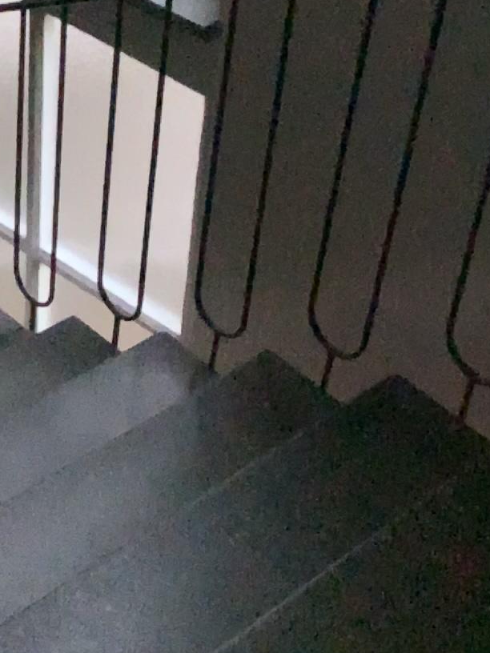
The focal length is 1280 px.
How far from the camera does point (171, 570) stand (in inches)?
76.1

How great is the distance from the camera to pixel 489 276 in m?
2.46

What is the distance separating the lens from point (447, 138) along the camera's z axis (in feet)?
7.77

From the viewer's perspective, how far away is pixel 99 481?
227cm

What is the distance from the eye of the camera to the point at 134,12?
121 inches

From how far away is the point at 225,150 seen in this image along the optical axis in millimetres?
2858

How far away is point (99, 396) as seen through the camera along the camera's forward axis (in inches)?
104

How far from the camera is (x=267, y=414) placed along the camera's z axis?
2376 millimetres

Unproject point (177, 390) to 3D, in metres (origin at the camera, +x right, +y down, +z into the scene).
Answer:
(-0.13, 0.13, 2.59)

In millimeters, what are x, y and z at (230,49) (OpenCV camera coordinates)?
(-32, -600, 2726)

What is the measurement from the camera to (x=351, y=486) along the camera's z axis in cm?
204

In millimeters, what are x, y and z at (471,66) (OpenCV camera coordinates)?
(416, -476, 2293)
